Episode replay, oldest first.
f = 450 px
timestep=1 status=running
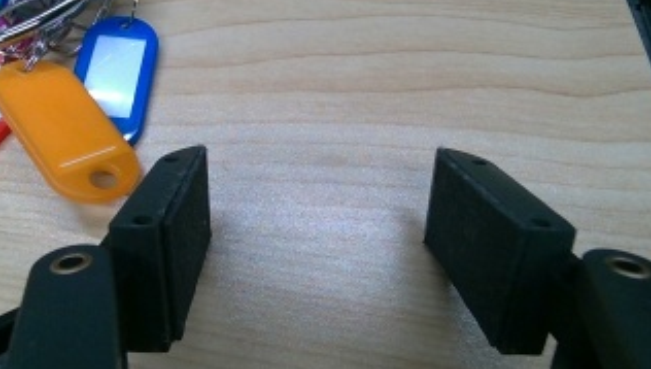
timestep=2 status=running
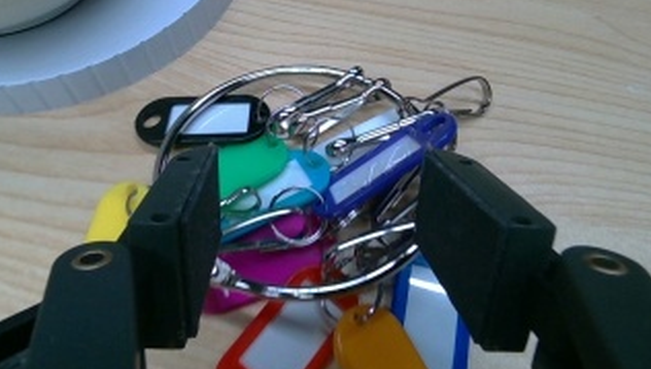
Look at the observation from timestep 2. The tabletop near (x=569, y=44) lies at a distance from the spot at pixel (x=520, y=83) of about 1.2 inches.
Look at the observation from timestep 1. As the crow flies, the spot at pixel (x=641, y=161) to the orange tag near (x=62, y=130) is 6.0 inches.
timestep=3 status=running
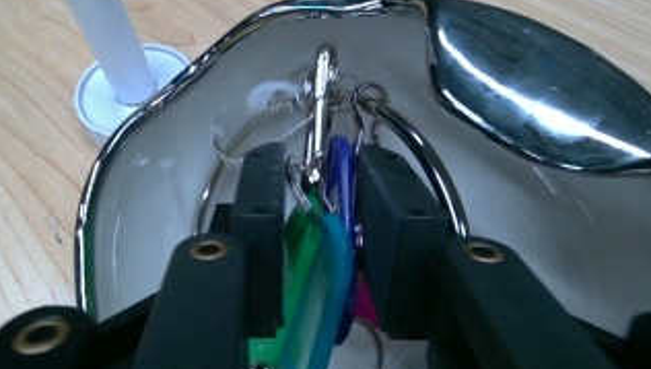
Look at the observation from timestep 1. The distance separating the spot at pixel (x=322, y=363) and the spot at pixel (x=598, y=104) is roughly 4.3 inches.
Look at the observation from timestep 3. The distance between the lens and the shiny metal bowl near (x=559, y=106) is 2.8 inches.
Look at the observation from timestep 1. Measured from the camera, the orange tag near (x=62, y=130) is 4.1 inches away.
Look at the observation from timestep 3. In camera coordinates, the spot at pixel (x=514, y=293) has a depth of 2.5 inches.
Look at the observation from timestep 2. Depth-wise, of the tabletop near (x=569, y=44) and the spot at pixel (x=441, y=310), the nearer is the spot at pixel (x=441, y=310).
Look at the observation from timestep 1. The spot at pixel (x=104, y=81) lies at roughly 4.7 inches from the camera.
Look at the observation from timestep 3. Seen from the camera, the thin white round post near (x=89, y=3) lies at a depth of 5.9 inches.
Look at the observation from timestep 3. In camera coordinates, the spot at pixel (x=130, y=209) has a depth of 4.3 inches.
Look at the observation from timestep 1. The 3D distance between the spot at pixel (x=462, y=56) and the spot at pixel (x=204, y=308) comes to 4.2 inches.
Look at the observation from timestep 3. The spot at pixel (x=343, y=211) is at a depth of 3.8 inches.
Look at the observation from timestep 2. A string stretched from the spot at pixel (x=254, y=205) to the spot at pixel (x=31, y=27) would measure 4.4 inches.
